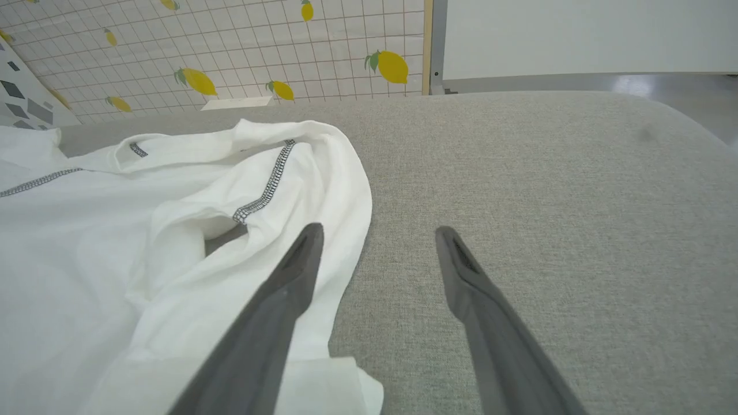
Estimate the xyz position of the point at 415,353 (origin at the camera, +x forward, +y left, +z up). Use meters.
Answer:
(0.149, -0.025, -0.078)

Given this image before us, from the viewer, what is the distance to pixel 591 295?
162 mm

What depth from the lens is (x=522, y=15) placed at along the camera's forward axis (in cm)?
79.0

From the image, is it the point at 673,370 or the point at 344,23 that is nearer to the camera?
the point at 673,370

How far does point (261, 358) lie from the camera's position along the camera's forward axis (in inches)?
2.52

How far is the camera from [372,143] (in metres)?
0.28

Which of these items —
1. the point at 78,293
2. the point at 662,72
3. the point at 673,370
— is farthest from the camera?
the point at 662,72

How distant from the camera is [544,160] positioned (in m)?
0.24

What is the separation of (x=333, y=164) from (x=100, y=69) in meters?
1.09

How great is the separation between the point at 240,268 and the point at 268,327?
0.13 m

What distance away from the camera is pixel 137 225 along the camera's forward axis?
0.733 ft

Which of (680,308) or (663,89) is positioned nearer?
(680,308)

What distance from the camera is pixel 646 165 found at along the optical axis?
0.23 m

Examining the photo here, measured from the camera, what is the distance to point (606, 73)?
34.69 inches

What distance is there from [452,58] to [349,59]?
1.144ft

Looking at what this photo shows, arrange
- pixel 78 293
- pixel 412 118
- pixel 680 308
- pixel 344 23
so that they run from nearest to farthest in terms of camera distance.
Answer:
pixel 680 308, pixel 78 293, pixel 412 118, pixel 344 23

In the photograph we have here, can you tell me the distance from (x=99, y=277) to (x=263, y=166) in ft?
0.46

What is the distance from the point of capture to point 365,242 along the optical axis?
7.70 inches

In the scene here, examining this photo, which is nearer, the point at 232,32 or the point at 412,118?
the point at 412,118

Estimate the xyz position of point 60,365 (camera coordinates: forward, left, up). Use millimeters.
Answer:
(159, 186, -96)

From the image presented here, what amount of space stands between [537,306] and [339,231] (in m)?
0.13

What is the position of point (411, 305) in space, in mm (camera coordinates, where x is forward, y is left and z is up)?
(165, -25, -58)

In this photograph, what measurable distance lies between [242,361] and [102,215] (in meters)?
0.26
